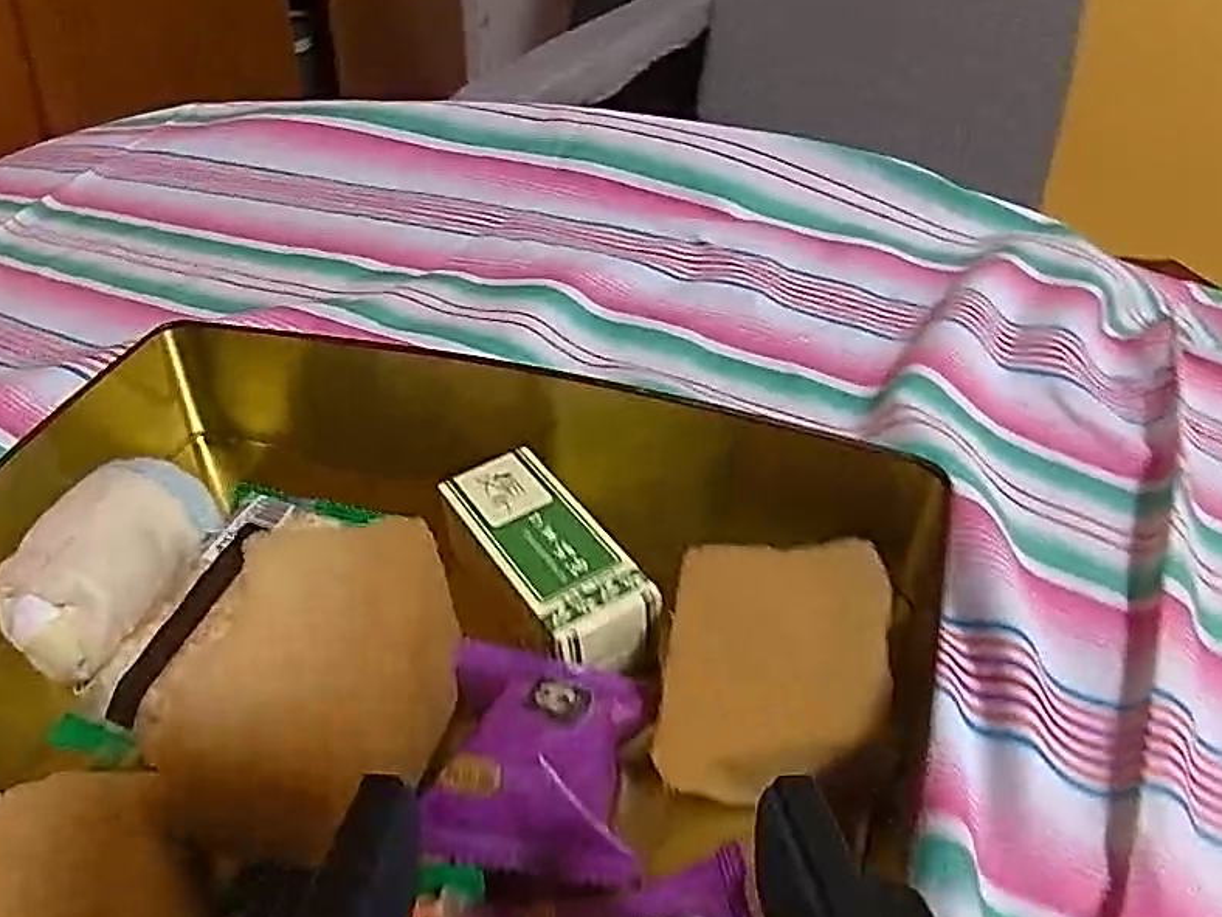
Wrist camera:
In which direction, rightward or leftward from the camera, would a sideways sweep of the purple packets at column 546, row 750 bring it into contact with the tan block at column 779, row 664?
Answer:
rightward
If the box drawn around the purple packets at column 546, row 750 is expanded until it covers the tan block at column 779, row 664 too, which vertical edge of the box stays where it was, the left or right one?
Answer:
left
